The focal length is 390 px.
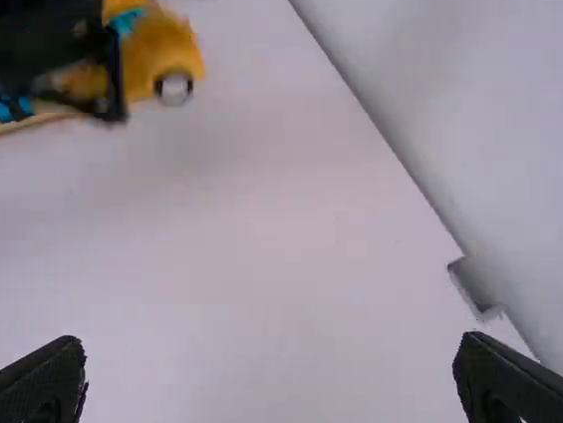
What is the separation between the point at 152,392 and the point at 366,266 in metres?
0.231

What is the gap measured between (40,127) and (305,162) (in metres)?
0.291

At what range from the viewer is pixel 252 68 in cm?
49.4

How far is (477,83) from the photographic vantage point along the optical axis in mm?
371

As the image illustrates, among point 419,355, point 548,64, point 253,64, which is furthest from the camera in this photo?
point 253,64

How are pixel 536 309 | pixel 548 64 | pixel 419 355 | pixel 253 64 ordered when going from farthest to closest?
pixel 253 64 → pixel 536 309 → pixel 419 355 → pixel 548 64

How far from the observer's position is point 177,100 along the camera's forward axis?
1.487ft

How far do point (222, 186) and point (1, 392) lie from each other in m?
0.356

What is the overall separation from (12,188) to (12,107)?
3.29 inches

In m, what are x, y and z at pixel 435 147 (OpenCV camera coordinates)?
(0.174, -0.072, 0.445)

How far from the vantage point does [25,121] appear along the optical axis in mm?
397

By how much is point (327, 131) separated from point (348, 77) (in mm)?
114

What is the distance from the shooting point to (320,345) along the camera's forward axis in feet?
1.188

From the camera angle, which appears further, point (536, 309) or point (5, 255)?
point (536, 309)

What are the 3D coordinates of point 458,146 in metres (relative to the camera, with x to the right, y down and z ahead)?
(0.187, -0.069, 0.416)

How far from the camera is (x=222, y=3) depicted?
537 millimetres

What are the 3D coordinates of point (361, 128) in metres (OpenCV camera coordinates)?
(0.097, -0.102, 0.482)

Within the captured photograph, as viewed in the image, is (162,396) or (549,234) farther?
(549,234)

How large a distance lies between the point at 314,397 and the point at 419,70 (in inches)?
13.78

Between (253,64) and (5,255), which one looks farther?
(253,64)

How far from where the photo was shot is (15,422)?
0.226 feet

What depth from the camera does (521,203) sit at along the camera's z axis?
1.227ft

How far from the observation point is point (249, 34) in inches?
20.46
